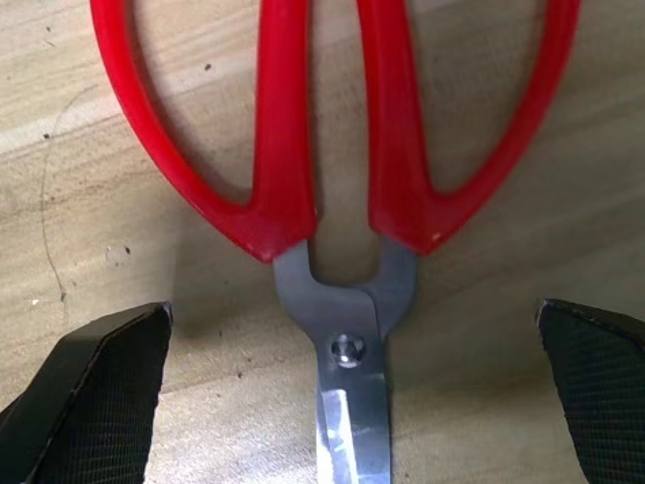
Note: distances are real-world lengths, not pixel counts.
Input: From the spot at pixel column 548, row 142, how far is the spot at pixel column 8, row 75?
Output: 11.4 centimeters
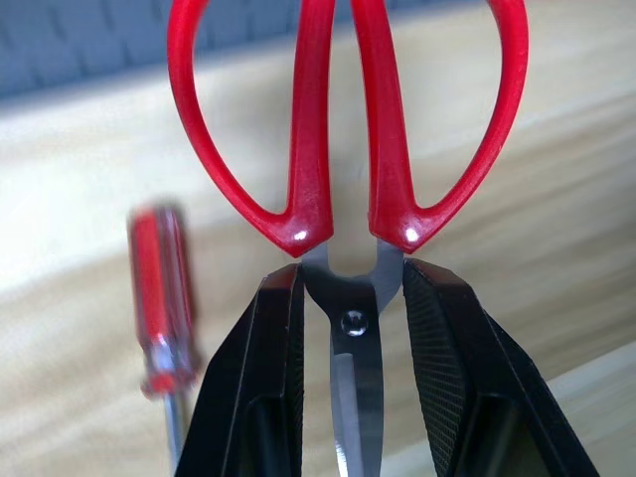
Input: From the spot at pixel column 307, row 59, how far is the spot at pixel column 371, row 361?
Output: 7.2 centimeters
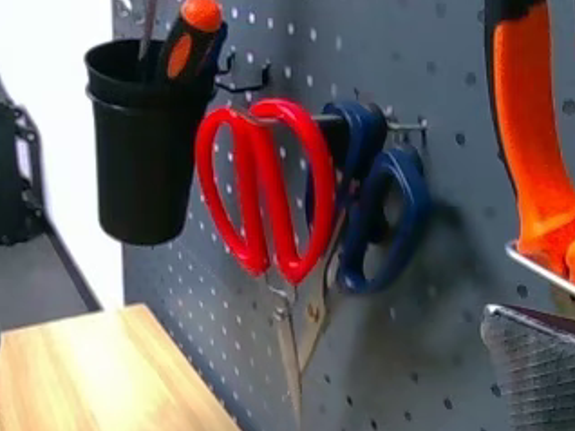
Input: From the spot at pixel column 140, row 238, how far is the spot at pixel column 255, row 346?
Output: 13.5 centimeters
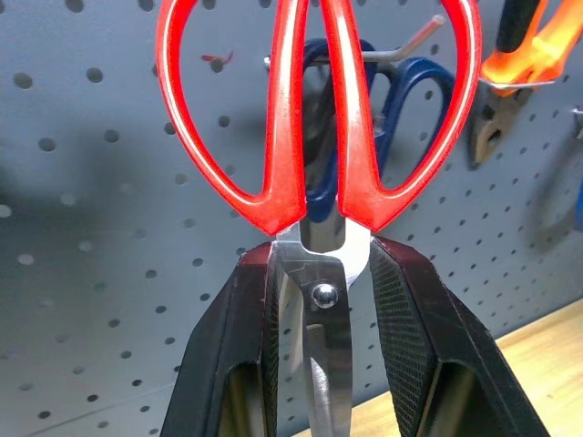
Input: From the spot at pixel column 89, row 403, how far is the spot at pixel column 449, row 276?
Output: 28.9 centimeters
